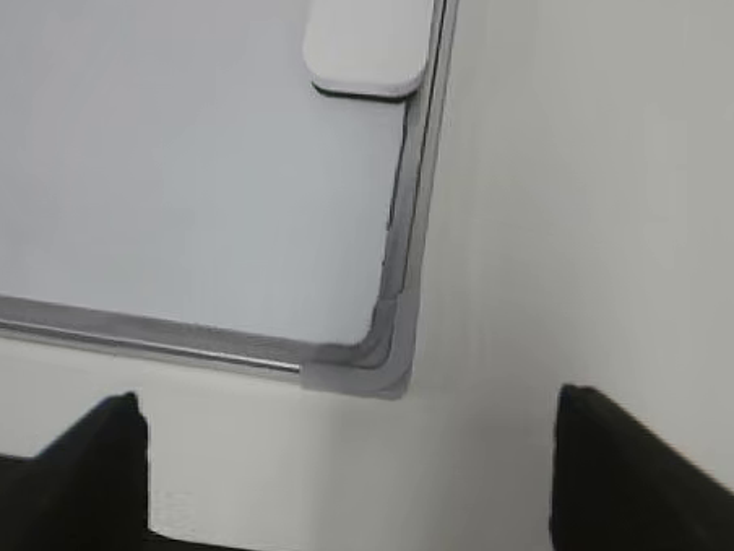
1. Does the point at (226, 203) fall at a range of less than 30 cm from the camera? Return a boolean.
False
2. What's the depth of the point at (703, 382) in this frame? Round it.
36 cm.
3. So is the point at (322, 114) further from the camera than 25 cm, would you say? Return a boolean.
True
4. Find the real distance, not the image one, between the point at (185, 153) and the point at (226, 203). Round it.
4 cm.
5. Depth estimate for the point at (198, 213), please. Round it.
38 cm.
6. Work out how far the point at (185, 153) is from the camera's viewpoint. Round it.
40 cm.
